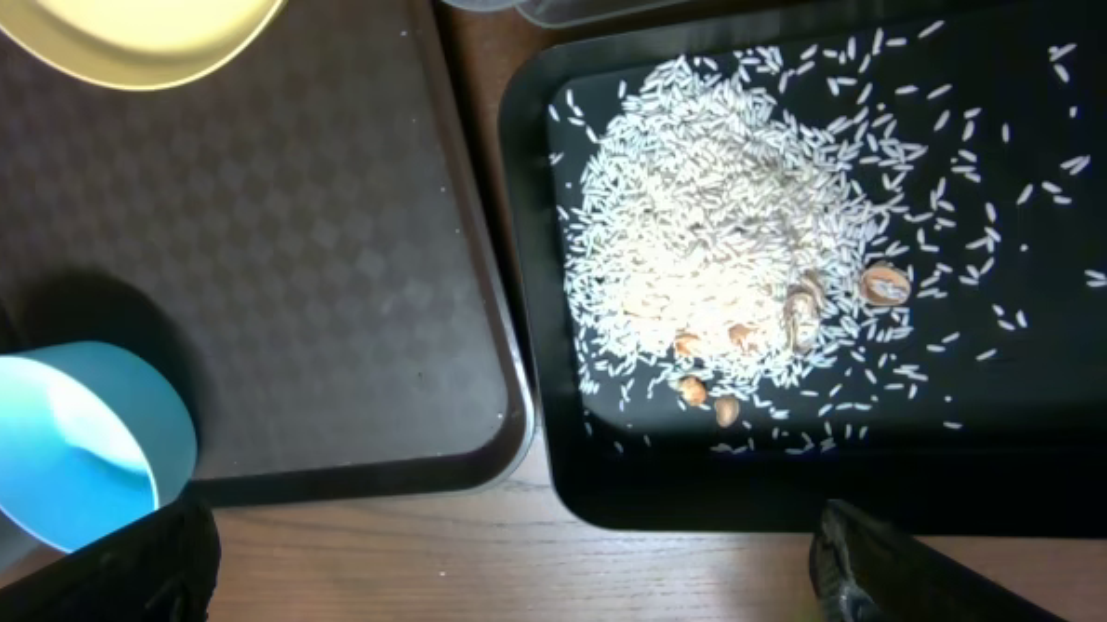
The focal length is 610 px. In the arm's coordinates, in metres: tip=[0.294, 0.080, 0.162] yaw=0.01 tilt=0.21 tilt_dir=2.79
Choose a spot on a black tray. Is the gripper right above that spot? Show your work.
Black tray: at (998, 477)
Going straight down, the gripper lands at: (590, 277)
Error right in the picture: about 0.166 m
Error up in the picture: about -0.070 m
Picture right, in the arm's axes = (cos(yaw), sin(yaw)) = (cos(0.01), sin(0.01)) = (1.000, 0.010)
Picture up, in the arm's axes = (-sin(yaw), cos(yaw)) = (-0.010, 1.000)
Move = error right * picture right + error up * picture up = 0.166 * (1.000, 0.010) + (-0.070) * (-0.010, 1.000) = (0.167, -0.068) m
New position = tip + move = (0.294, 0.080) + (0.167, -0.068) = (0.461, 0.012) m
Length of the move = sqrt(0.167^2 + (-0.068)^2) = 0.180 m
Lined up (within 0.02 m)? 0.180 >= 0.02, so no
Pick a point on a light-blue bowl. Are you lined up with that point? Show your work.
Light-blue bowl: at (75, 436)
Going straight down, the gripper lands at: (590, 277)
Error right in the picture: about -0.295 m
Error up in the picture: about -0.115 m
Picture right, in the arm's axes = (cos(yaw), sin(yaw)) = (cos(0.01), sin(0.01)) = (1.000, 0.010)
Picture up, in the arm's axes = (-sin(yaw), cos(yaw)) = (-0.010, 1.000)
Move = error right * picture right + error up * picture up = -0.295 * (1.000, 0.010) + (-0.115) * (-0.010, 1.000) = (-0.294, -0.118) m
New position = tip + move = (0.294, 0.080) + (-0.294, -0.118) = (0.000, -0.038) m
Length of the move = sqrt((-0.294)^2 + (-0.118)^2) = 0.317 m
Lined up (within 0.02 m)? 0.317 >= 0.02, so no
